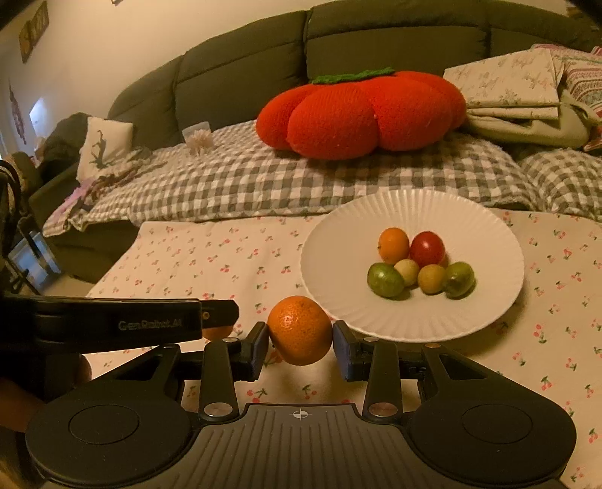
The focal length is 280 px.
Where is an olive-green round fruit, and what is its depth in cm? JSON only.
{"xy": [385, 281], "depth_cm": 23.0}
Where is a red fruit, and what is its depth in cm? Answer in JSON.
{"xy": [427, 250], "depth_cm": 24.3}
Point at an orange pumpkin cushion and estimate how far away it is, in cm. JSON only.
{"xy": [404, 111], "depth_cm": 30.8}
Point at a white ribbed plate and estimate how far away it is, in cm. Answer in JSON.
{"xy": [339, 250], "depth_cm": 28.7}
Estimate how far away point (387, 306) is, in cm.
22.8
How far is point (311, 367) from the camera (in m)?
0.217
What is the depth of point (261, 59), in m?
0.770
